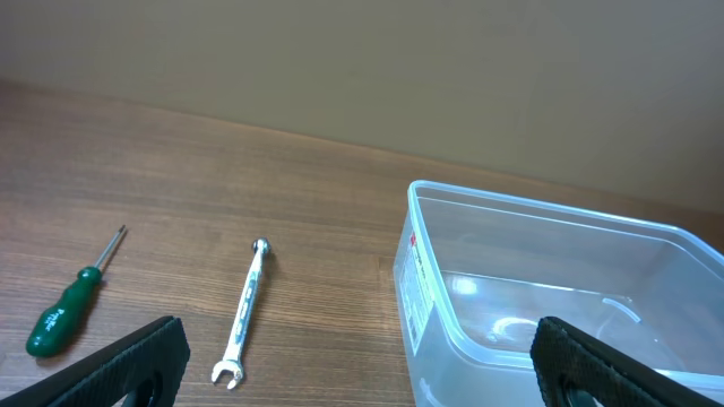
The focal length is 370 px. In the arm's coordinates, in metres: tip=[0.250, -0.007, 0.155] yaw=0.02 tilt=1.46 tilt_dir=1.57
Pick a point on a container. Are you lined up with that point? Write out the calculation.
Container: pixel (509, 260)
Going straight down, the gripper lands: below the picture
Offset right in the picture ≈ 0.186 m
Offset up in the picture ≈ 0.229 m
Picture right, in the arm's axes = (cos(yaw), sin(yaw)) = (cos(0.02), sin(0.02)) = (1.000, 0.020)
Picture up, in the arm's axes = (-sin(yaw), cos(yaw)) = (-0.020, 1.000)
Move = offset right * picture right + offset up * picture up = 0.186 * (1.000, 0.020) + 0.229 * (-0.020, 1.000) = (0.181, 0.233) m
Target = tip + move = (0.250, -0.007) + (0.181, 0.233) = (0.431, 0.226) m
Length of the move = sqrt(0.181^2 + 0.233^2) = 0.295 m
Lined up (within 0.02 m)? 0.295 >= 0.02, so no
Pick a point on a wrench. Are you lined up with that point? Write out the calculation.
Wrench: pixel (230, 365)
Going straight down, the gripper lands: below the picture
Offset right in the picture ≈ -0.055 m
Offset up in the picture ≈ 0.086 m
Picture right, in the arm's axes = (cos(yaw), sin(yaw)) = (cos(0.02), sin(0.02)) = (1.000, 0.020)
Picture up, in the arm's axes = (-sin(yaw), cos(yaw)) = (-0.020, 1.000)
Move = offset right * picture right + offset up * picture up = -0.055 * (1.000, 0.020) + 0.086 * (-0.020, 1.000) = (-0.057, 0.085) m
Target = tip + move = (0.250, -0.007) + (-0.057, 0.085) = (0.193, 0.078) m
Length of the move = sqrt((-0.057)^2 + 0.085^2) = 0.102 m
Lined up (within 0.02 m)? 0.102 >= 0.02, so no
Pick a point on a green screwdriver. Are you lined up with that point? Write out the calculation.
Green screwdriver: pixel (59, 322)
Going straight down, the gripper lands: below the picture
Offset right in the picture ≈ -0.169 m
Offset up in the picture ≈ 0.096 m
Picture right, in the arm's axes = (cos(yaw), sin(yaw)) = (cos(0.02), sin(0.02)) = (1.000, 0.020)
Picture up, in the arm's axes = (-sin(yaw), cos(yaw)) = (-0.020, 1.000)
Move = offset right * picture right + offset up * picture up = -0.169 * (1.000, 0.020) + 0.096 * (-0.020, 1.000) = (-0.171, 0.093) m
Target = tip + move = (0.250, -0.007) + (-0.171, 0.093) = (0.079, 0.086) m
Length of the move = sqrt((-0.171)^2 + 0.093^2) = 0.195 m
Lined up (within 0.02 m)? 0.195 >= 0.02, so no
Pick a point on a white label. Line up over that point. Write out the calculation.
White label: pixel (415, 287)
Going straight down, the gripper lands: below the picture
Offset right in the picture ≈ 0.064 m
Offset up in the picture ≈ 0.134 m
Picture right, in the arm's axes = (cos(yaw), sin(yaw)) = (cos(0.02), sin(0.02)) = (1.000, 0.020)
Picture up, in the arm's axes = (-sin(yaw), cos(yaw)) = (-0.020, 1.000)
Move = offset right * picture right + offset up * picture up = 0.064 * (1.000, 0.020) + 0.134 * (-0.020, 1.000) = (0.061, 0.135) m
Target = tip + move = (0.250, -0.007) + (0.061, 0.135) = (0.311, 0.128) m
Length of the move = sqrt(0.061^2 + 0.135^2) = 0.148 m
Lined up before moving (within 0.02 m)? 0.148 >= 0.02, so no
